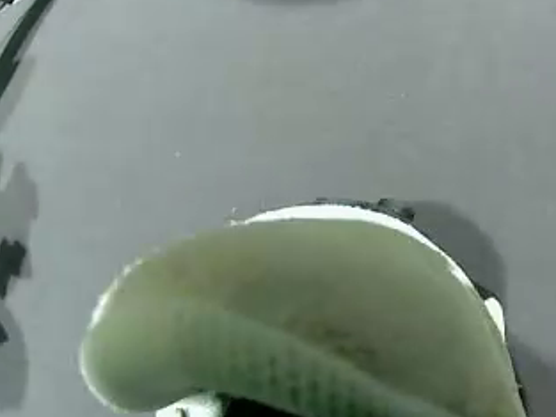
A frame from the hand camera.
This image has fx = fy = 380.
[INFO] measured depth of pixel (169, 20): 24.6 cm
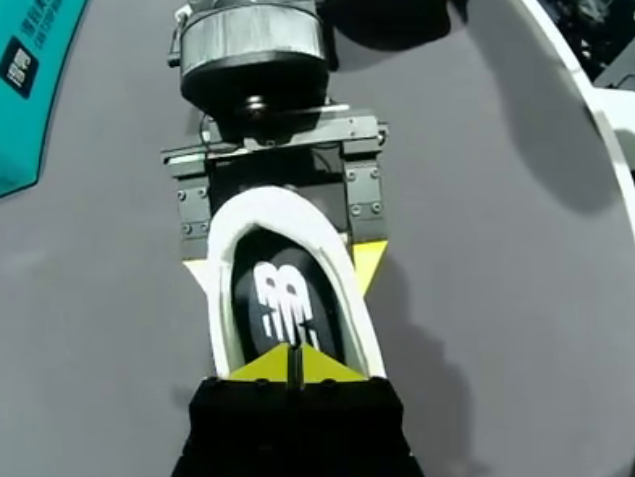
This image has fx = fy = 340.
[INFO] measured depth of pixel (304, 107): 17.7 cm
